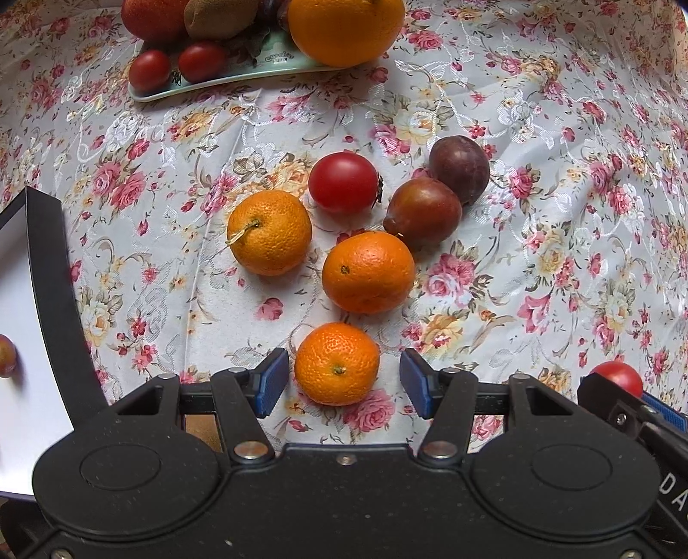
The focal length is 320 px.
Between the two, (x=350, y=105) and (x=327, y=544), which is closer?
(x=327, y=544)

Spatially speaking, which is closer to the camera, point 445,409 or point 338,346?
point 445,409

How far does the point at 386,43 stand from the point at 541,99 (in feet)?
0.440

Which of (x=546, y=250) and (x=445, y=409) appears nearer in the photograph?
(x=445, y=409)

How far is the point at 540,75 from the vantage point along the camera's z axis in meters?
0.182

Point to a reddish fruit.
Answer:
[7,356]

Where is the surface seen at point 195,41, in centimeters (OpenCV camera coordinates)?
(-10.2, -16.0, 15.2)

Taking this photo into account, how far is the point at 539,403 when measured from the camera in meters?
0.078

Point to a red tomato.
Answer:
(343,183)

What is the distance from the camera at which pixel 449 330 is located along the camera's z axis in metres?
0.167

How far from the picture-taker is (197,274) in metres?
0.163

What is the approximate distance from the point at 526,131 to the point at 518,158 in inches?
1.13

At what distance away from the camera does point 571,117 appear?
0.184m

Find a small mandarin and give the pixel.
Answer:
(336, 363)

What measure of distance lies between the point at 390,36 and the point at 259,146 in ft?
0.330

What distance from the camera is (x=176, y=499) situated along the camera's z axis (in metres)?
0.041

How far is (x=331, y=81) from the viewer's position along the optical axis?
0.181 m

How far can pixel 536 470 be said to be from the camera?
0.155 ft

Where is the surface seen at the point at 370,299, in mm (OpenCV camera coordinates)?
(10, 8, 140)

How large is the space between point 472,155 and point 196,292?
16.4 centimetres
